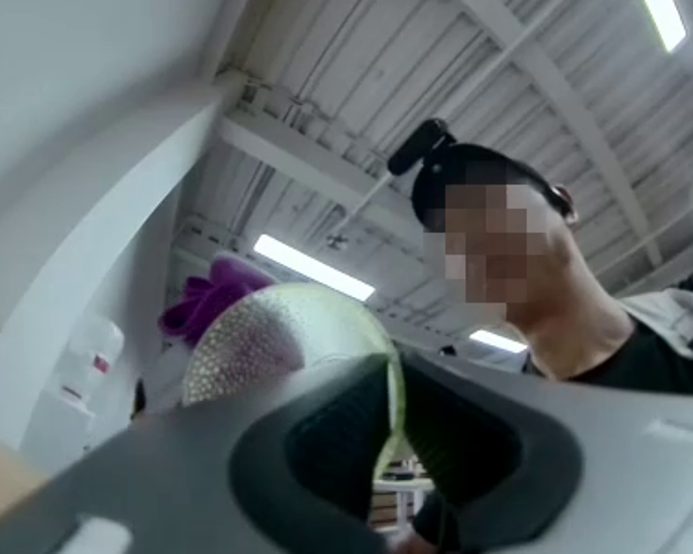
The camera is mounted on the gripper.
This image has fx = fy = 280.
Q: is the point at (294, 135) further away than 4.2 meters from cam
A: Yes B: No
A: B
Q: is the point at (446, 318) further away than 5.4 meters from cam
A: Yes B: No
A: B
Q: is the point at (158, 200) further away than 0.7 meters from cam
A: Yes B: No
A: A
